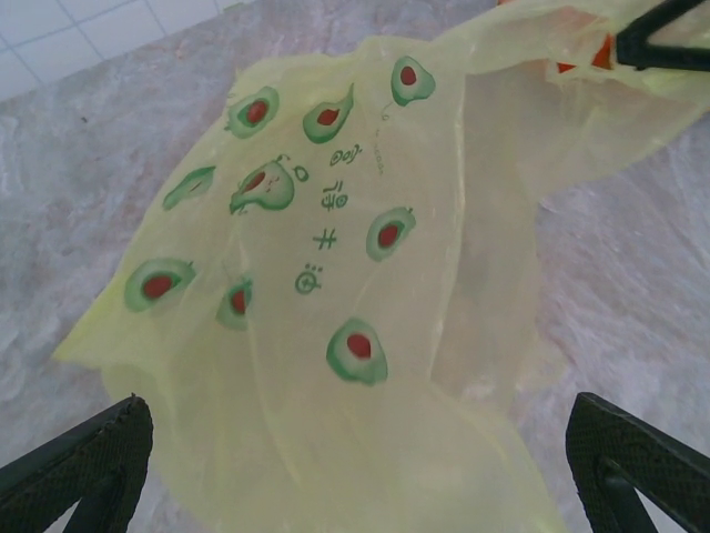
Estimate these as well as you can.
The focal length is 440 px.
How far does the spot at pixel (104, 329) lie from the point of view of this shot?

~344 millimetres

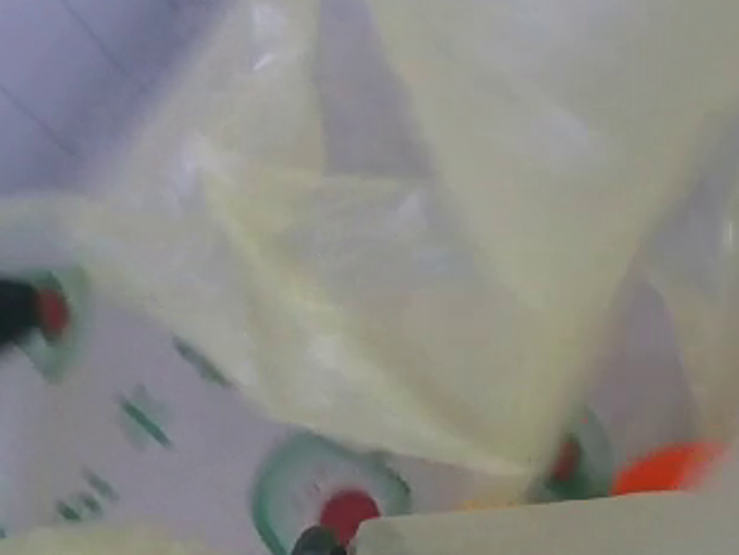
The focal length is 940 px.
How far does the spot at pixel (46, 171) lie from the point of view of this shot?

~757 millimetres

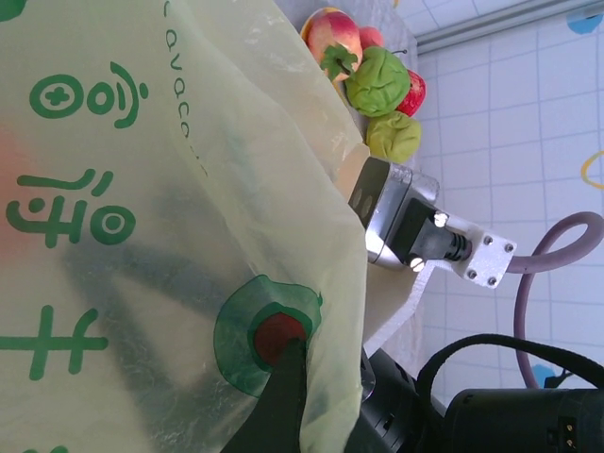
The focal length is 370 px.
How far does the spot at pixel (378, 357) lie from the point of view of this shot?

~173 millimetres

